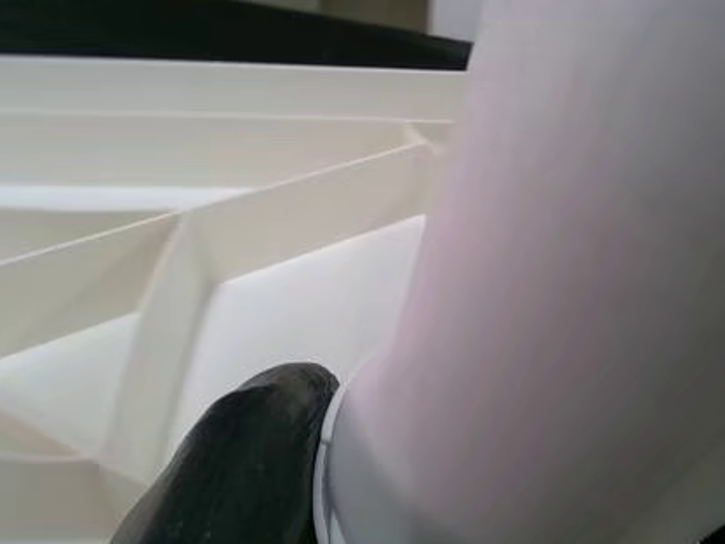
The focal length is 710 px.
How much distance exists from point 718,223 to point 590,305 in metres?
0.01

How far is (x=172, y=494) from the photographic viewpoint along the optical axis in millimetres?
63

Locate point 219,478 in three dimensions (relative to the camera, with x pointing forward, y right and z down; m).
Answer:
(0.064, -0.013, 0.019)

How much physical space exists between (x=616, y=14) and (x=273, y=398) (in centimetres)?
4.9

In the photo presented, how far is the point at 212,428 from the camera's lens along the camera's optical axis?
7.0cm

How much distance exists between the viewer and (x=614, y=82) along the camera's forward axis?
50mm

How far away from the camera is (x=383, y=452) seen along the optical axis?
6.3cm

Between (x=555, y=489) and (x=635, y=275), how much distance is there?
0.02 m

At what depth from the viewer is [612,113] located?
5.1 centimetres

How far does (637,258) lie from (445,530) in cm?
2.8

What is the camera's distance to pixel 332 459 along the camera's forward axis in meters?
0.07

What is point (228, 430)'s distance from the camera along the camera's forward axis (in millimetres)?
69

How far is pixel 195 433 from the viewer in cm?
7.1

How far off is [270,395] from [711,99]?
2.01 inches

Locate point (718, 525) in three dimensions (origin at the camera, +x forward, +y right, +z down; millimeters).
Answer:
(60, 33, 23)

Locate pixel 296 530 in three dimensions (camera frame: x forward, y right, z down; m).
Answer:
(0.065, -0.006, 0.024)

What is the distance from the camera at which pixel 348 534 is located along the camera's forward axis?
0.221 feet
